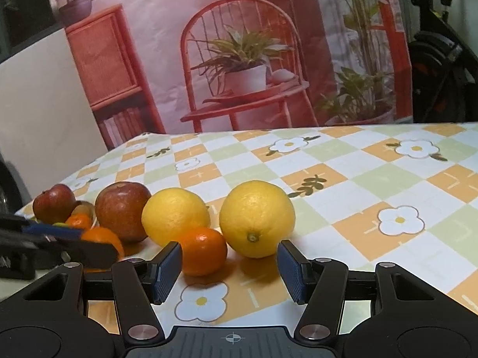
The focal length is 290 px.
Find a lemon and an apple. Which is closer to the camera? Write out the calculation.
Lemon: at (257, 214), depth ≈ 18.7 cm
Apple: at (120, 204), depth ≈ 25.4 cm
Comparison: 18.7 < 25.4
Closer to the camera: lemon
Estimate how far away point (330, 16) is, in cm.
87.9
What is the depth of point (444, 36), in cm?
81.9
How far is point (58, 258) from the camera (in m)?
0.142
